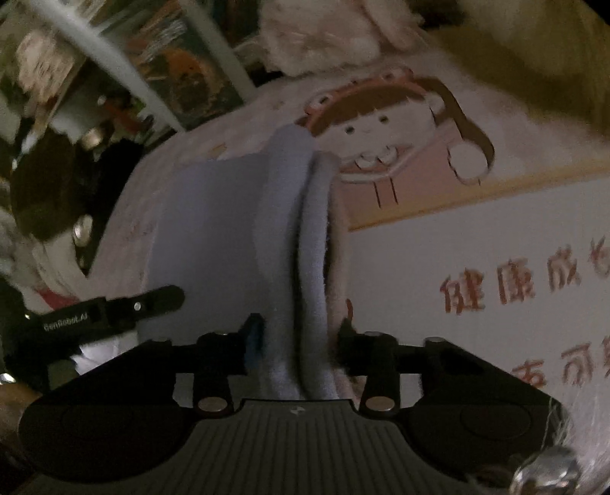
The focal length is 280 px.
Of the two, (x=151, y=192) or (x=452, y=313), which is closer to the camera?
(x=452, y=313)

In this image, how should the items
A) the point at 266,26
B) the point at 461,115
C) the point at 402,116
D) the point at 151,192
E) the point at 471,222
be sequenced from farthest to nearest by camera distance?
the point at 151,192, the point at 266,26, the point at 402,116, the point at 461,115, the point at 471,222

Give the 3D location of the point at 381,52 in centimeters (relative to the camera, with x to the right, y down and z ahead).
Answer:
(11.1, -26.3, 28.8)

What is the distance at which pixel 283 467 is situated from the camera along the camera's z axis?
0.128ft

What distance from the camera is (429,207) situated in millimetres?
183

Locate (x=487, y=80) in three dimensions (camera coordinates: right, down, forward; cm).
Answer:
(19.2, -17.4, 19.6)

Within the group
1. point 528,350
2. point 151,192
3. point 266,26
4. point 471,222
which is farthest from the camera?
point 151,192

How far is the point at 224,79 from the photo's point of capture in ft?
1.225

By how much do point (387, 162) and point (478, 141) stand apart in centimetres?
8.2

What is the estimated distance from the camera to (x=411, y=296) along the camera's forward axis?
16.4 centimetres

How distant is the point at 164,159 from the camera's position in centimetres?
49.4

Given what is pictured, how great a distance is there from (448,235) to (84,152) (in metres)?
0.817

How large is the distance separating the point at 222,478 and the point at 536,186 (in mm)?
227

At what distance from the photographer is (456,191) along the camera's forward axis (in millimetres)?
176

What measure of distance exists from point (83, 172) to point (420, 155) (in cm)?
68.0

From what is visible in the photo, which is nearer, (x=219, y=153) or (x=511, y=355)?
(x=511, y=355)

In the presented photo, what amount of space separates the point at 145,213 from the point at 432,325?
1.457 feet

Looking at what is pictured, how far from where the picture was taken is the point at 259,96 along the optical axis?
0.400 metres

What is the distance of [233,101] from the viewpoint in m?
0.406

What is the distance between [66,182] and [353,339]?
71.0 centimetres

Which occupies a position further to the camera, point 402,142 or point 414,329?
point 402,142

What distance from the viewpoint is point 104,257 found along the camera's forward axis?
45.9 centimetres

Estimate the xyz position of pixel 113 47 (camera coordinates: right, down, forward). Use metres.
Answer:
(-0.337, -0.384, 0.336)
